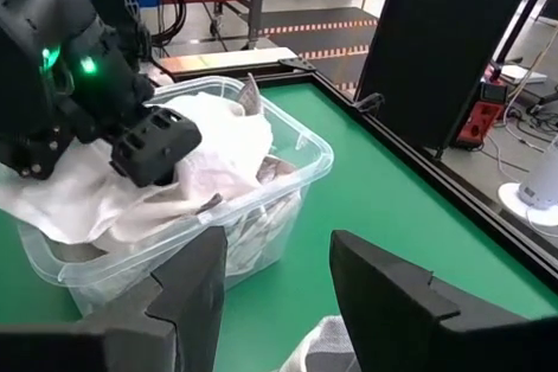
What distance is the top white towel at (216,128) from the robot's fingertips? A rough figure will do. approx. 0.21m
